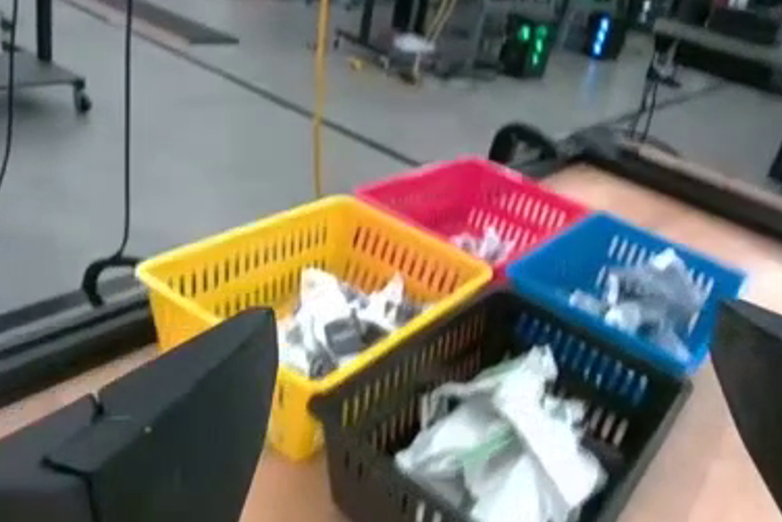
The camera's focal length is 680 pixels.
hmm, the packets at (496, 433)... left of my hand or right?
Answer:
right
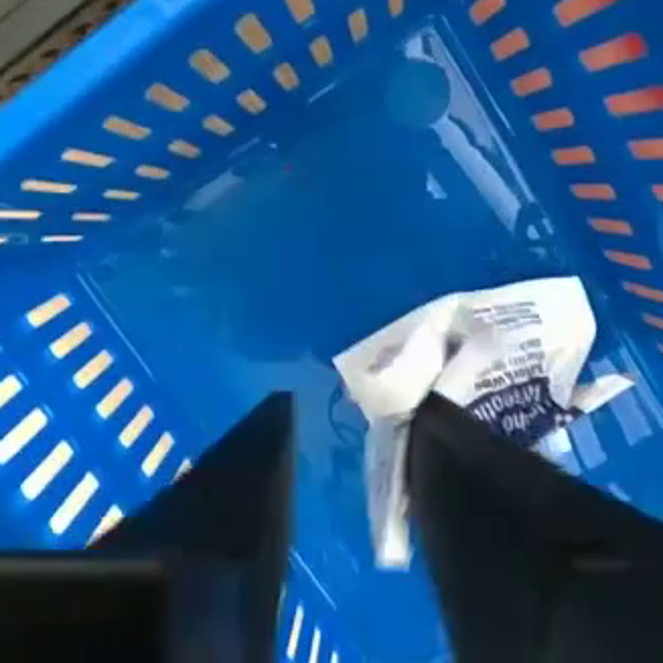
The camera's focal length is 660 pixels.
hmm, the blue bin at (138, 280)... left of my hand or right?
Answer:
left
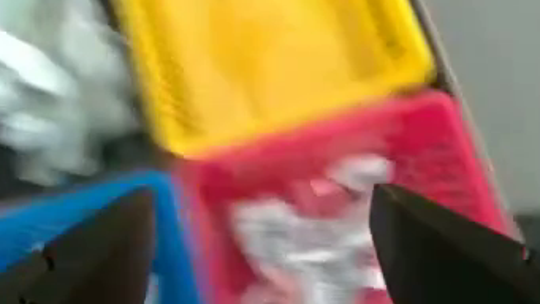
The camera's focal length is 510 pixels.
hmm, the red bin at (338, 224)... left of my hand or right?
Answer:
right
